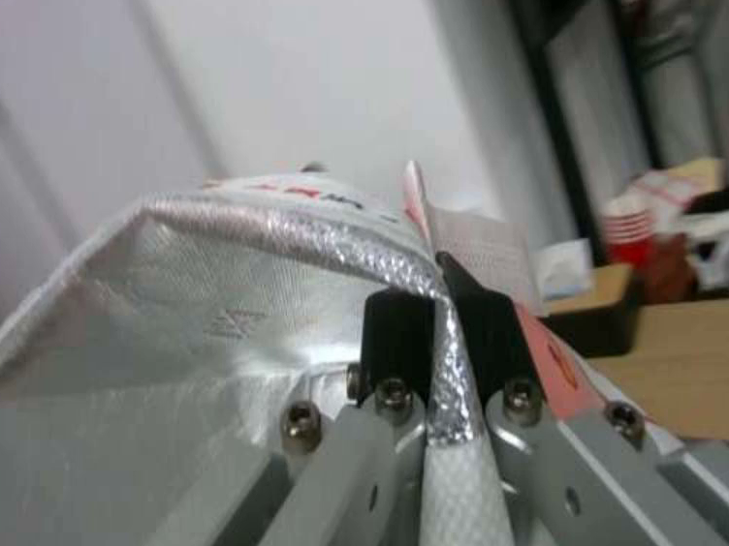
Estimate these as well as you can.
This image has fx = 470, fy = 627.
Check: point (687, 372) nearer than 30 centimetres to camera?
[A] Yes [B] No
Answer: B
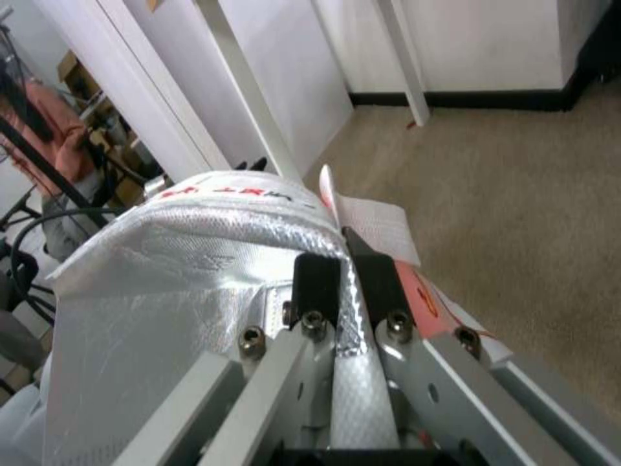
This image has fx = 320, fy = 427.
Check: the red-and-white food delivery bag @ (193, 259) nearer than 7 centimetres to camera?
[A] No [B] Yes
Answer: A
